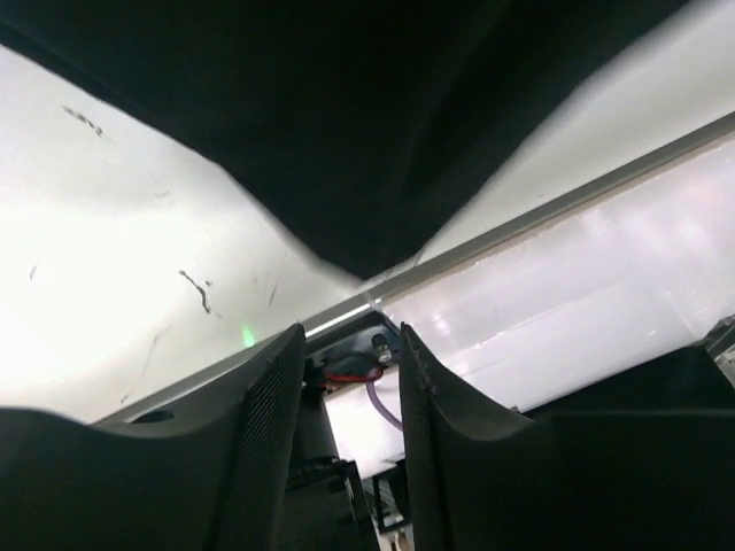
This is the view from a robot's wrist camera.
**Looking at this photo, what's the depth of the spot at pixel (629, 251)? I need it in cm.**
The estimated depth of the spot at pixel (629, 251) from the camera is 32.4 cm.

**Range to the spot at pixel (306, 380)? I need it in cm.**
Looking through the camera, the spot at pixel (306, 380) is about 31.0 cm away.

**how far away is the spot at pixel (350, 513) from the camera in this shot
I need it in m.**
From where the picture was taken, the spot at pixel (350, 513) is about 0.243 m away.

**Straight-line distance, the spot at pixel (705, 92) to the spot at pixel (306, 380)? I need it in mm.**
Between the spot at pixel (705, 92) and the spot at pixel (306, 380), the distance is 275 mm.

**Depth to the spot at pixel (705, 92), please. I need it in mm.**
Seen from the camera, the spot at pixel (705, 92) lies at a depth of 212 mm.

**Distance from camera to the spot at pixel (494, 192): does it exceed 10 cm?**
Yes.

